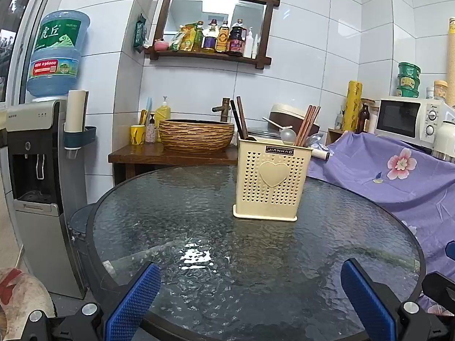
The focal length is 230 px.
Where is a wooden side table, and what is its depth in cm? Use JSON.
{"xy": [164, 156], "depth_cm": 91.5}
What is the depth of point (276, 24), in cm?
116.5
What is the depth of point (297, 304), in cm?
24.9
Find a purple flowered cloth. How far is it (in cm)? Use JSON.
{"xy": [435, 185], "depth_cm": 63.9}
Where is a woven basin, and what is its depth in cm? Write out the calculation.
Location: (196, 135)
Edges: (194, 153), (196, 120)
Size in pixels = √((196 - 194)² + (153 - 120)²) = 33 px
Actual size ≈ 14.6 cm
Depth = focal length · actual size / size in pixels = 230 · 14.6 / 33 = 101.8 cm
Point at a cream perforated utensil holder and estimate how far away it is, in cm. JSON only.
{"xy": [269, 185], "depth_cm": 43.5}
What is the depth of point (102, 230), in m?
0.329
